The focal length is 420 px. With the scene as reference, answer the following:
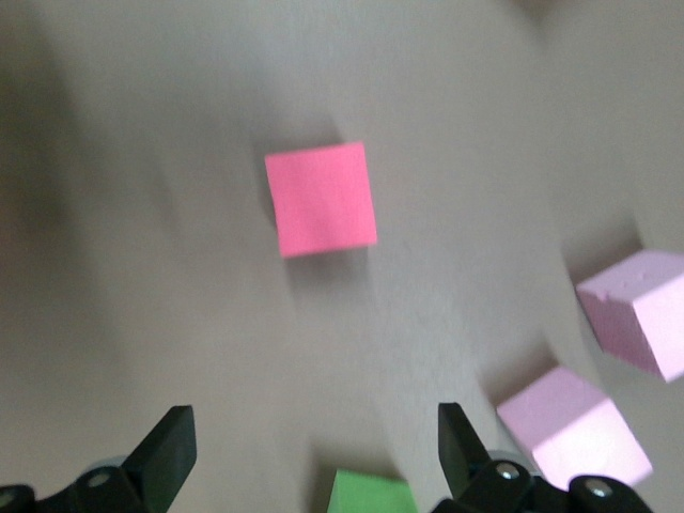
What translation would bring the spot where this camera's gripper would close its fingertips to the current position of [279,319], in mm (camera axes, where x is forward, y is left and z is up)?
(146, 38, 14)

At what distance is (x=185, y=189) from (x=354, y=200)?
131mm

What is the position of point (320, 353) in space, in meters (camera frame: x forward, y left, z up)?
(0.314, 0.018, -0.072)

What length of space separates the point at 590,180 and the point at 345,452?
0.927ft

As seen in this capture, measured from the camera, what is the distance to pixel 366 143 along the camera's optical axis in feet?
0.990

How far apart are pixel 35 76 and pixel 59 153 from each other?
54 mm

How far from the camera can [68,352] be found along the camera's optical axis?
0.304 m

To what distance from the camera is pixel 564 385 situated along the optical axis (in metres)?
0.304

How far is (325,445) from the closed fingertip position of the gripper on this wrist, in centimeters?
17.9

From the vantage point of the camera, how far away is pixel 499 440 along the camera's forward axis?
0.329 metres

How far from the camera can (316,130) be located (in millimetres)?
299

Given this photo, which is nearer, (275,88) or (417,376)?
(275,88)

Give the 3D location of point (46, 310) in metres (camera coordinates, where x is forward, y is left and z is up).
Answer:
(0.300, 0.218, -0.038)

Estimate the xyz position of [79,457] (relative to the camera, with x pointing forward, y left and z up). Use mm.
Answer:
(312, 202, -152)

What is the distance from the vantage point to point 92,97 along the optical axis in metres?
0.288

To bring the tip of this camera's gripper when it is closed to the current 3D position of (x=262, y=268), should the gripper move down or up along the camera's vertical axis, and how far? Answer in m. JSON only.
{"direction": "up", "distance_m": 0.052}

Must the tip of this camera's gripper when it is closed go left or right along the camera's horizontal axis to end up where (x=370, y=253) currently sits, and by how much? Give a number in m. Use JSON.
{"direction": "right", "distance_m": 0.030}

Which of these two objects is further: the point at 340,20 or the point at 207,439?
the point at 207,439

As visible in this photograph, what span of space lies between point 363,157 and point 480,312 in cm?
15.6

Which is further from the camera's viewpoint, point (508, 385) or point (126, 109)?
point (508, 385)

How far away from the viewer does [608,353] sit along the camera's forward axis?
0.328m

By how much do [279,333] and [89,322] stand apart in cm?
14.0

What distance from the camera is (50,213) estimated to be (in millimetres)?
293

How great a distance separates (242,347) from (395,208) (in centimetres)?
15.5

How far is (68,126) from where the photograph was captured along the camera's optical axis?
11.35 inches
